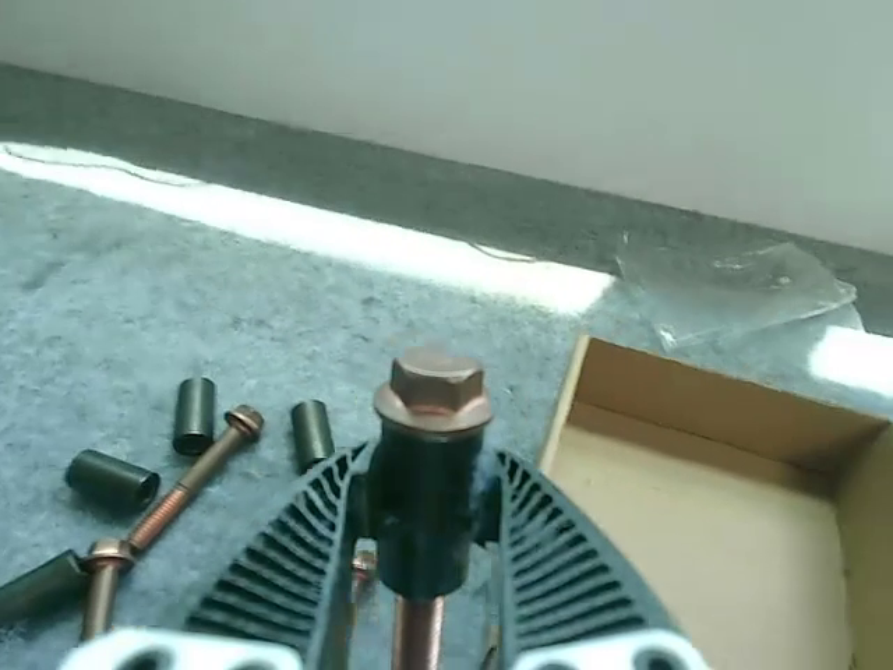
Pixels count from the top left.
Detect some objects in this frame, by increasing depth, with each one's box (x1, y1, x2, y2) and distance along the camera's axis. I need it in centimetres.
1. open cardboard box: [541, 338, 893, 670]; 29.9 cm
2. clear plastic bag: [617, 234, 857, 349]; 40.6 cm

